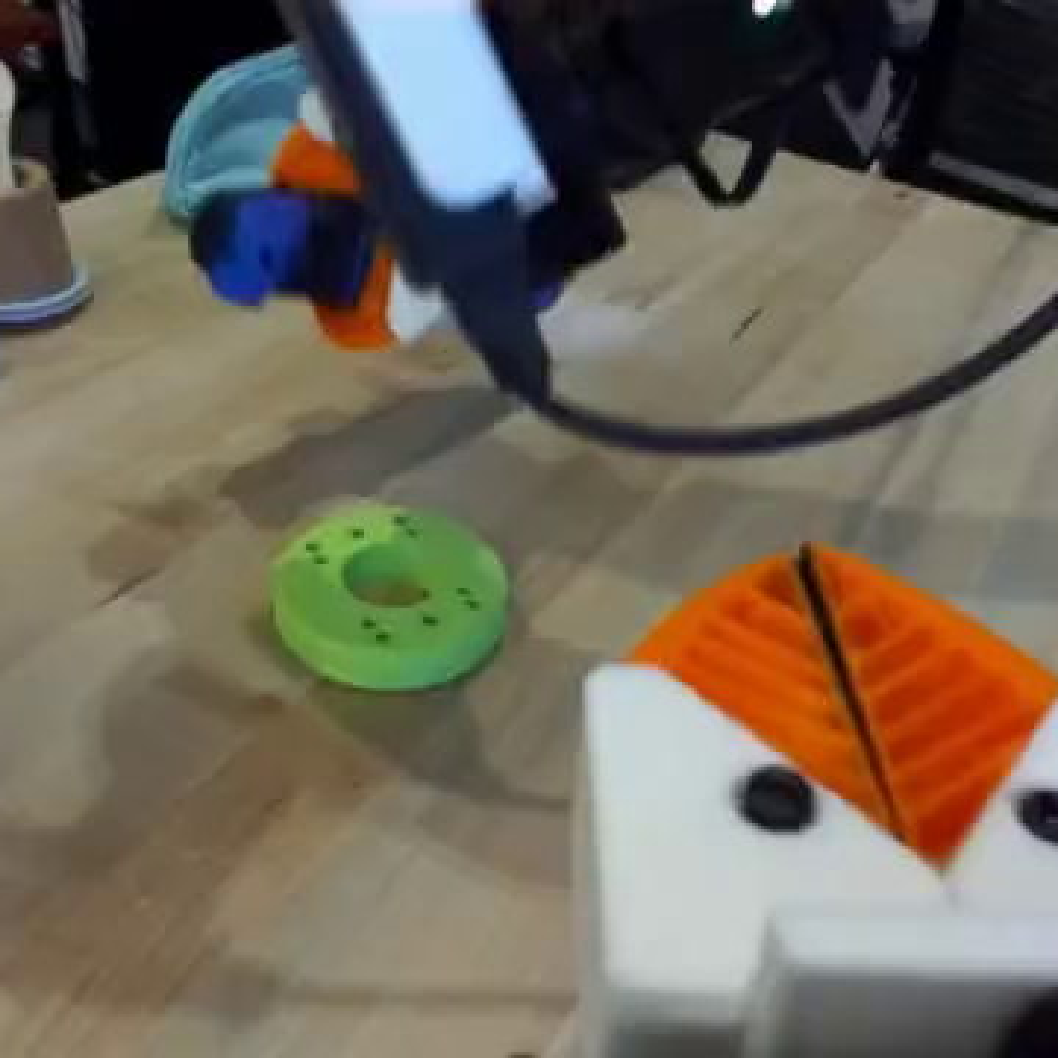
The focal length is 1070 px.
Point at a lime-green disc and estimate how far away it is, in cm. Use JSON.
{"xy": [386, 574], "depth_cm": 42.6}
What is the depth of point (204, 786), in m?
0.345
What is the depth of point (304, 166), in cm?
38.8
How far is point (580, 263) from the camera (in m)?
0.370
